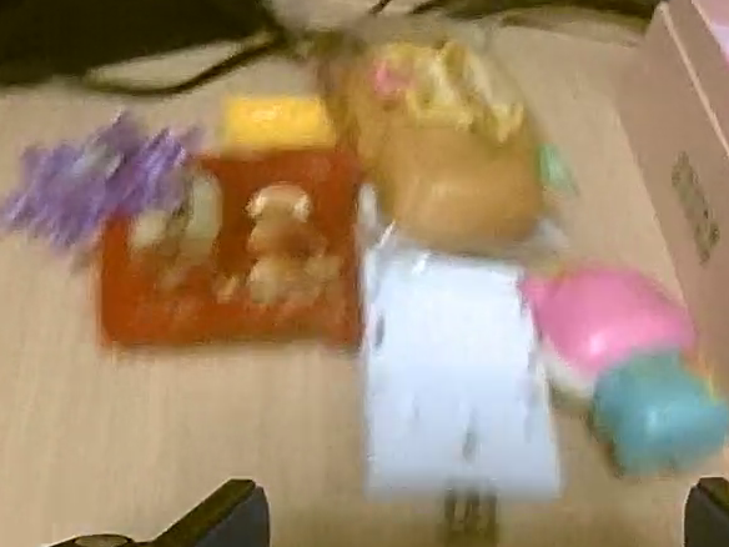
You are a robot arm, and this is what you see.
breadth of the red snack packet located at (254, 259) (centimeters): 7
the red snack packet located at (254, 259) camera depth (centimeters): 25
